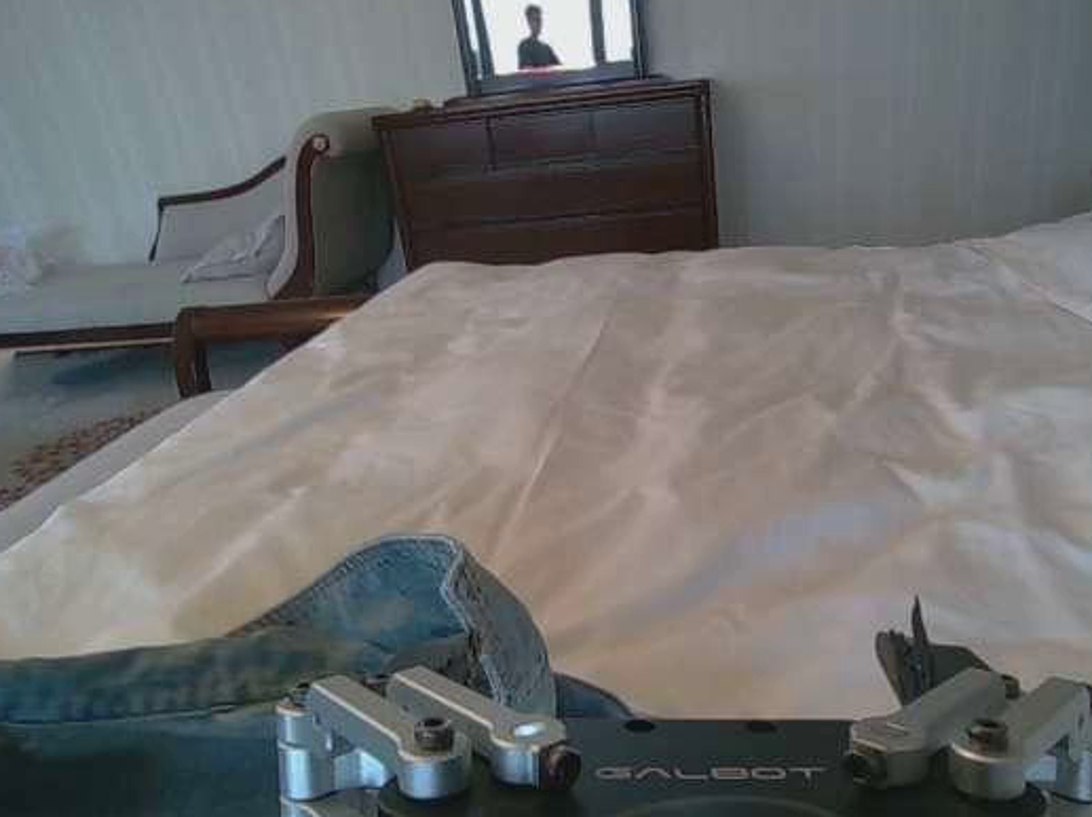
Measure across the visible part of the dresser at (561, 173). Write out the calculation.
Physical size ≈ 113.6 cm
Opposite edges: (392, 188), (712, 161)
Size in the image = √((712 - 392)² + (188 - 161)²) = 321 px
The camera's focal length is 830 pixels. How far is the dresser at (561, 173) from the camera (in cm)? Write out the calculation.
Depth = focal length × physical size / size in the image = 830 × 113.6 / 321 = 293.7 cm
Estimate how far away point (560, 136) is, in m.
2.825
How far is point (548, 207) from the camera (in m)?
2.920
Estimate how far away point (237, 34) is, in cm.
320.6
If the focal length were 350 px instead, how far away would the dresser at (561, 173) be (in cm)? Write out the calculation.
Depth = focal length × physical size / size in the image = 350 × 113.6 / 321 = 123.9 cm
